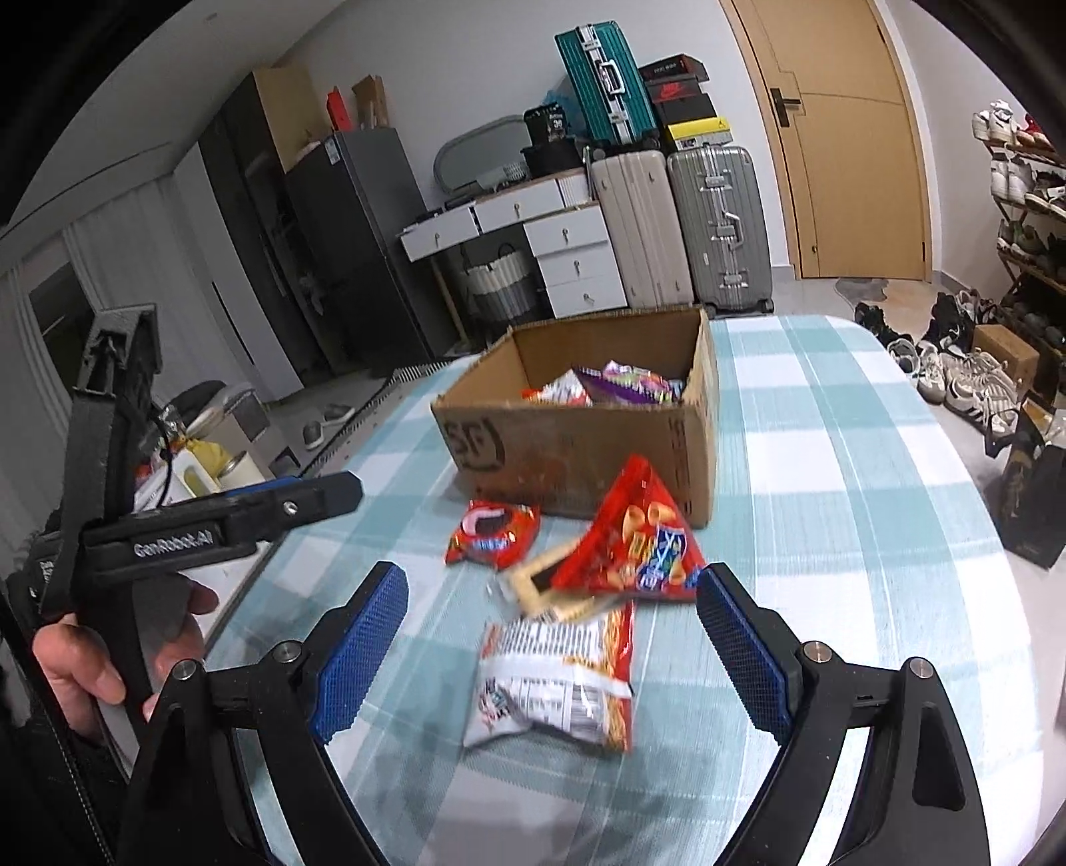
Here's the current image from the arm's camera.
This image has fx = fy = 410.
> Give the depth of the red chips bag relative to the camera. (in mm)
around 237 millimeters
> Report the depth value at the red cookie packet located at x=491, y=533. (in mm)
around 318 millimeters
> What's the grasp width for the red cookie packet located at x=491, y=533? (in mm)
around 70 millimeters
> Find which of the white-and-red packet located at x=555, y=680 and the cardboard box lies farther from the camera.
the cardboard box
